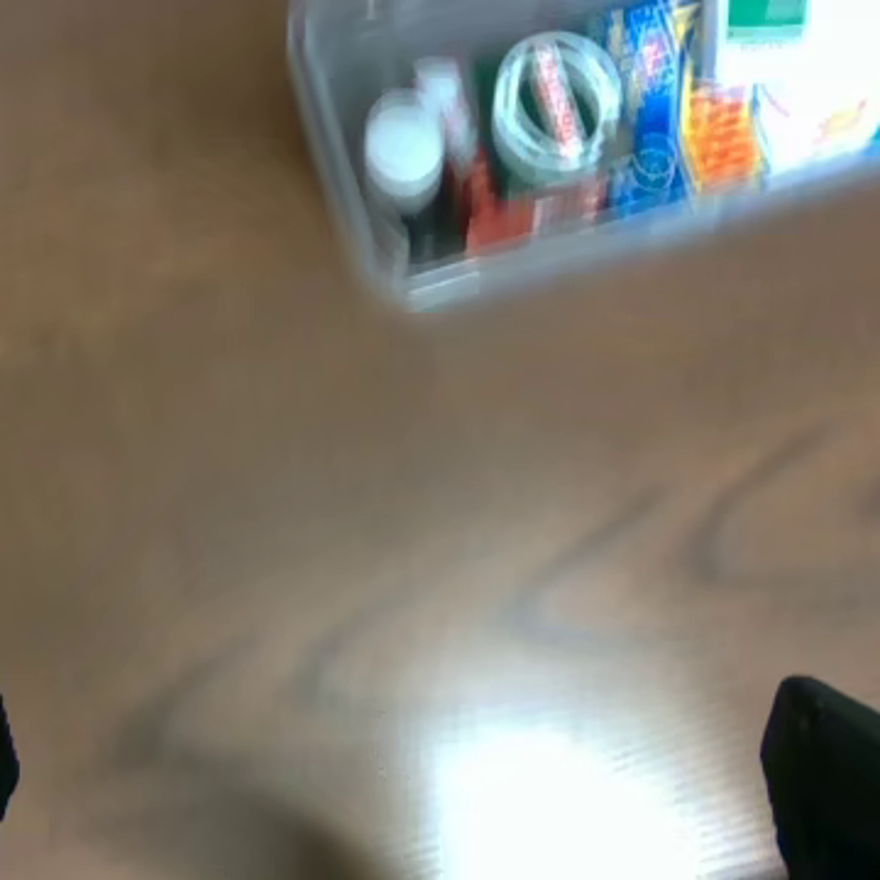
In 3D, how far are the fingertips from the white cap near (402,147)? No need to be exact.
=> Approximately 25 cm.
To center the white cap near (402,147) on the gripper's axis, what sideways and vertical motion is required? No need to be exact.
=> Right by 1 cm / up by 4 cm.
